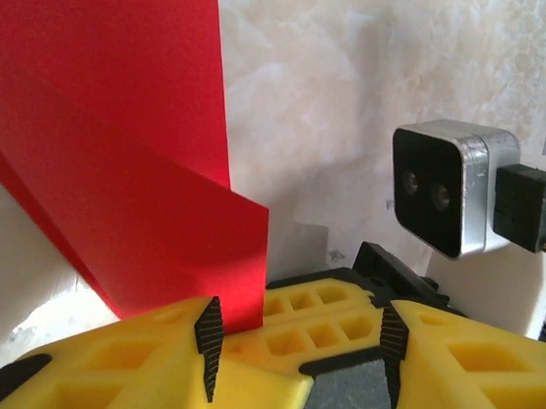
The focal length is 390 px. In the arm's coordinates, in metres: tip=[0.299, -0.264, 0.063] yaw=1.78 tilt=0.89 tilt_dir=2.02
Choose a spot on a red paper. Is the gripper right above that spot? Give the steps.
Red paper: at (110, 136)
Going straight down, the gripper lands at: (185, 257)
Gap right in the image ≈ -0.024 m
Gap up in the image ≈ 0.043 m
Image right, in the arm's axes = (cos(yaw), sin(yaw)) = (cos(1.78), sin(1.78)) = (-0.208, 0.978)
Image up, in the arm's axes = (-sin(yaw), cos(yaw)) = (-0.978, -0.208)
Move = gap right * image right + gap up * image up = -0.024 * (-0.208, 0.978) + 0.043 * (-0.978, -0.208) = (-0.037, -0.032) m
Goal = tip + move = (0.299, -0.264) + (-0.037, -0.032) = (0.262, -0.296) m
Length of the move = sqrt((-0.037)^2 + (-0.032)^2) = 0.049 m
Lined up (within 0.02 m)? 0.049 >= 0.02, so no
